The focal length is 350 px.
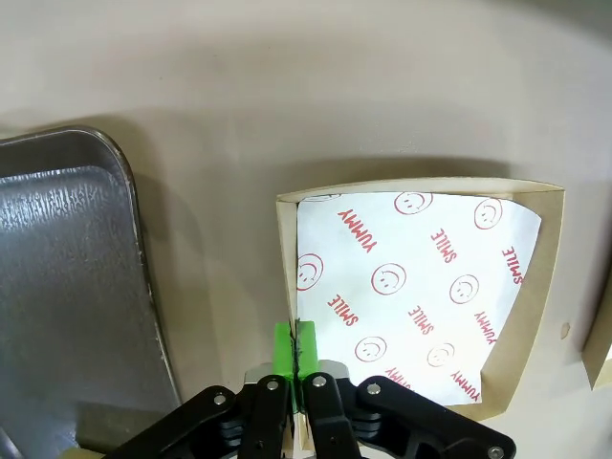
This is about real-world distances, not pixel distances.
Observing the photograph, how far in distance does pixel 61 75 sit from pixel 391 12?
166 mm

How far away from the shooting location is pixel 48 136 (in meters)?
0.119

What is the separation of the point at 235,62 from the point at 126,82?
5.4cm

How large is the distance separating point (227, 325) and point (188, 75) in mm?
127

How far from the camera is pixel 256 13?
0.431 ft

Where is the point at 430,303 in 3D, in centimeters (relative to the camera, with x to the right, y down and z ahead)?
(6.5, 3.6, 16.9)

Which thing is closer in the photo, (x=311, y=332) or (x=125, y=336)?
(x=311, y=332)

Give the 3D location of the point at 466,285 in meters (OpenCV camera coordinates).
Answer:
(0.084, 0.027, 0.166)

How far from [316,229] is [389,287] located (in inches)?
1.87

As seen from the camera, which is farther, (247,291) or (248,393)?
(247,291)

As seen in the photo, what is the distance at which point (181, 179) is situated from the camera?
0.503ft

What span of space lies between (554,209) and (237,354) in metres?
0.187

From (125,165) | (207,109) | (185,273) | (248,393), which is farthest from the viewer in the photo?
(185,273)

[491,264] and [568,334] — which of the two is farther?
[568,334]

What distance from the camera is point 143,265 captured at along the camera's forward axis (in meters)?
0.148

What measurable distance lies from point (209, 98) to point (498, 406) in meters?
0.240

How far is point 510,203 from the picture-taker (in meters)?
0.152

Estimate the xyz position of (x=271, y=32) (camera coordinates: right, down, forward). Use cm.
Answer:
(-1.5, -8.9, 13.4)

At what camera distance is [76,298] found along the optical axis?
0.167 meters

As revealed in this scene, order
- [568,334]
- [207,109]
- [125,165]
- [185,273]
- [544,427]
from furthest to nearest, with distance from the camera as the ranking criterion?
[544,427] → [568,334] → [185,273] → [207,109] → [125,165]

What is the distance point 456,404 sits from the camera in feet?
0.598

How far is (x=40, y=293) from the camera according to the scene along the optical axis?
166 mm

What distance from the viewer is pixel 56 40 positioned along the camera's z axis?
12.7 cm
